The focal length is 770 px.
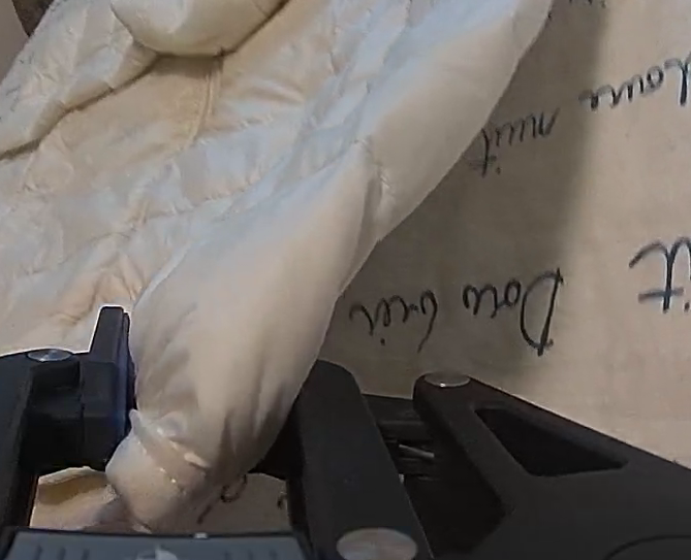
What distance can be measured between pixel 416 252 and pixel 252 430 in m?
0.170

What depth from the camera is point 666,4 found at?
9.84 inches

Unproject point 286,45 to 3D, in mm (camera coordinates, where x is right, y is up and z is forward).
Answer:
(-30, 125, 401)

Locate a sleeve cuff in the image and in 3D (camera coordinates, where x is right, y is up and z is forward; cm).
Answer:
(163, 473), at (-2.2, -2.5, 9.6)

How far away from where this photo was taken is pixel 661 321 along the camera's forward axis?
0.625 feet

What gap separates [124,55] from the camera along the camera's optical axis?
52.9 centimetres

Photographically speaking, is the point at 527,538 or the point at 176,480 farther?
the point at 176,480

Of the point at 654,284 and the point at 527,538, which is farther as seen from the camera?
the point at 654,284

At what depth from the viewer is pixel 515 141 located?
261mm

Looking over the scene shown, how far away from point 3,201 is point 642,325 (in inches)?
20.12

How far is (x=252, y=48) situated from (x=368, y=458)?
14.96 inches

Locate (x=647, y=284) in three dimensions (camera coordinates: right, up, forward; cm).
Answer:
(8.2, -0.4, 19.9)

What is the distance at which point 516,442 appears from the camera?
0.088 m

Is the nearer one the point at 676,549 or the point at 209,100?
the point at 676,549

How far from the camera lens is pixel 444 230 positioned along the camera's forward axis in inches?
10.21

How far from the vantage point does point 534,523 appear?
6.8 cm

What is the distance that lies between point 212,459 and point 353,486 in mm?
29

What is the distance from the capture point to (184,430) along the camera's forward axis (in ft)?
0.316
